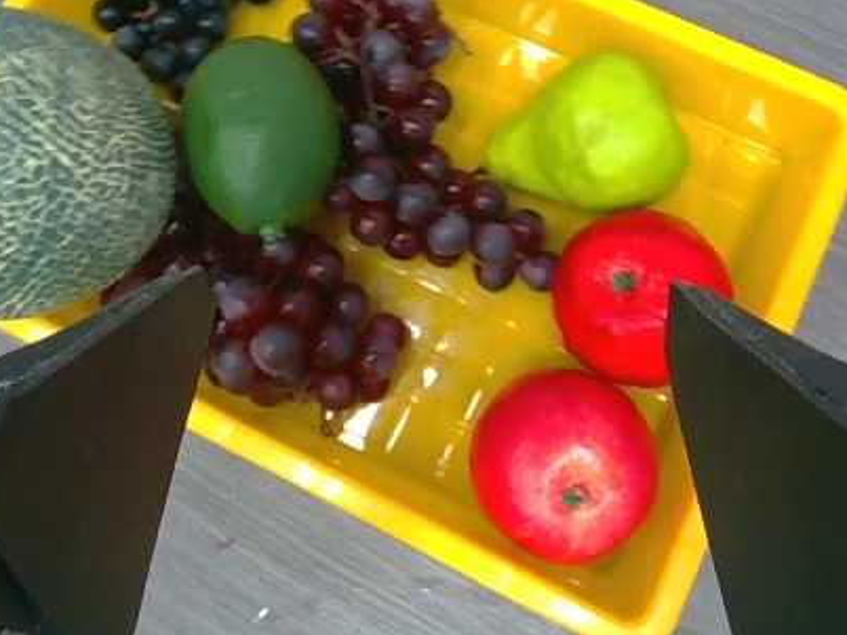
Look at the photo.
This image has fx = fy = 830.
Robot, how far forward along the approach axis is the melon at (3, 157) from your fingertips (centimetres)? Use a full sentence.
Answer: The remaining forward travel before the fingers are even with the melon at (3, 157) is 10 cm.
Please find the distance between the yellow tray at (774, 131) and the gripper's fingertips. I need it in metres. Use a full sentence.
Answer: Right now, the yellow tray at (774, 131) is 0.29 m from the gripper tips.
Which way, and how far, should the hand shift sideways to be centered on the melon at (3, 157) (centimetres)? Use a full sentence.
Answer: The arm's lateral step to align the jaws with the melon at (3, 157) is 14 cm left.
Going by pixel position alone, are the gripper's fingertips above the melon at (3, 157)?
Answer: No.
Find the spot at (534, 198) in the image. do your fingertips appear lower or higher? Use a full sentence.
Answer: In the image, the fingertips appear lower than the spot at (534, 198).
